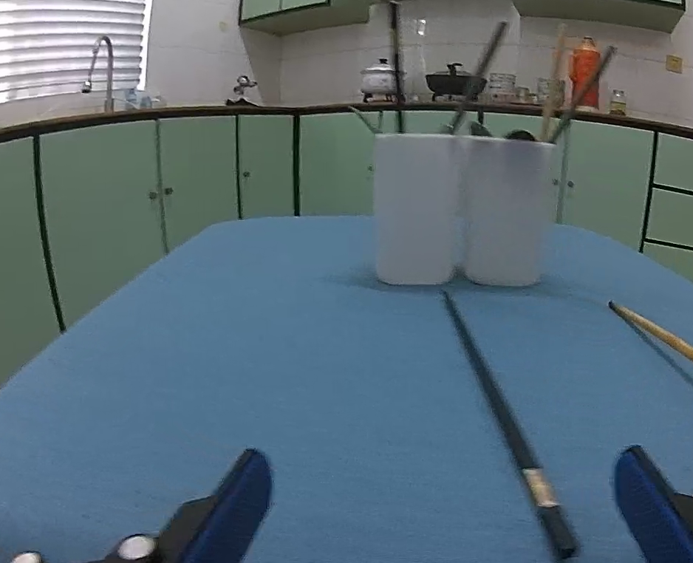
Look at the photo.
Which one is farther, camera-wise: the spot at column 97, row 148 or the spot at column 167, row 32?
The spot at column 167, row 32.

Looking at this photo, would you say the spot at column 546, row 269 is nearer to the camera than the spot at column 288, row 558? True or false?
False.

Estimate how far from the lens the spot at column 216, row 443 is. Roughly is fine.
18 centimetres.

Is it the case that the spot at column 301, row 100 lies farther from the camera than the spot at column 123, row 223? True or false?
True.

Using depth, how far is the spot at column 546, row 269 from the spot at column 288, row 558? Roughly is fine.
37 centimetres.

